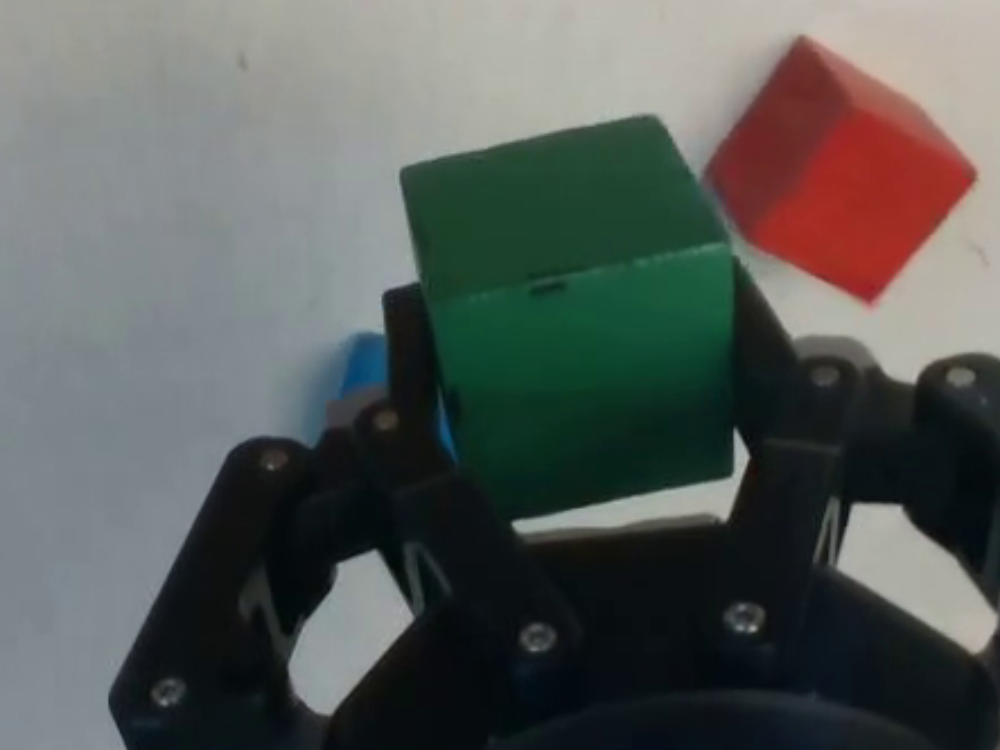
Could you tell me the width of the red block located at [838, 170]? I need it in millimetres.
It's about 68mm across.
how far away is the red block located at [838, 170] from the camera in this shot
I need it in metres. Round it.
Depth: 0.39m.
